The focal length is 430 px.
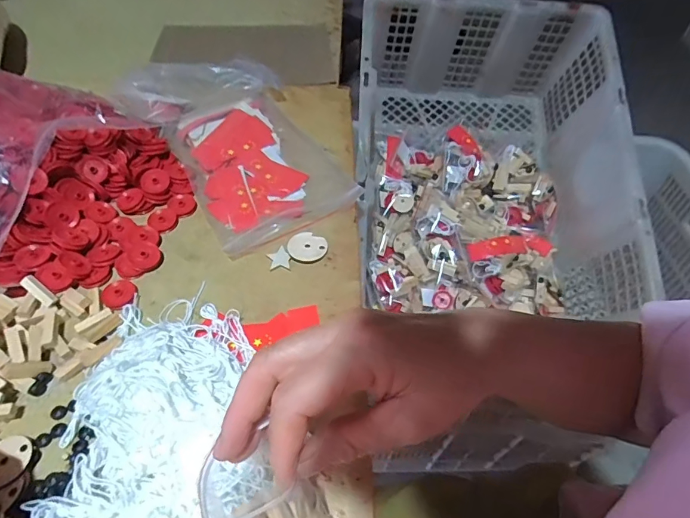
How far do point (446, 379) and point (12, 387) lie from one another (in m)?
0.329

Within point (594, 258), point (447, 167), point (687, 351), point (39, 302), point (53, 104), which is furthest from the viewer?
point (447, 167)

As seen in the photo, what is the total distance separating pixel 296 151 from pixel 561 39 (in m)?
0.417

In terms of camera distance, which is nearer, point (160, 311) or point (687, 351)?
point (687, 351)

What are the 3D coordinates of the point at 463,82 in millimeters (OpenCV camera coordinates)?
(196, -293, 719)

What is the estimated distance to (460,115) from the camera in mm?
733

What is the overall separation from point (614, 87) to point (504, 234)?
233 mm

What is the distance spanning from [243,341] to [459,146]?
1.607 ft

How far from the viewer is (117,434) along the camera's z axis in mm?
286

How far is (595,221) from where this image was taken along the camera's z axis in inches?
24.29

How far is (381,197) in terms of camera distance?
690mm

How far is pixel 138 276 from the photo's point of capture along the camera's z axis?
41.1cm

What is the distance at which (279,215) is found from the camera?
0.458 metres

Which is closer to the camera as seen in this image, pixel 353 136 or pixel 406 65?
pixel 353 136

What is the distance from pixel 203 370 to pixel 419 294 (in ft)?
1.248

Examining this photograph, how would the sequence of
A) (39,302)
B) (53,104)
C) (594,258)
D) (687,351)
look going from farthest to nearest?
(594,258)
(53,104)
(39,302)
(687,351)

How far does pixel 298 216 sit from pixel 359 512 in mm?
279

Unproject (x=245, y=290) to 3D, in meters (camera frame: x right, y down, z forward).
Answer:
(-0.093, 0.029, 0.403)

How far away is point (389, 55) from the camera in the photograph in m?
0.682

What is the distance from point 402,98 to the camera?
0.741 metres

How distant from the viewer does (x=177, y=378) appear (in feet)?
0.994

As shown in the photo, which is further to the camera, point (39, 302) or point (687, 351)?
point (39, 302)

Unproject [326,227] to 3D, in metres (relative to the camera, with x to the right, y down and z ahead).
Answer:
(-0.019, -0.032, 0.444)
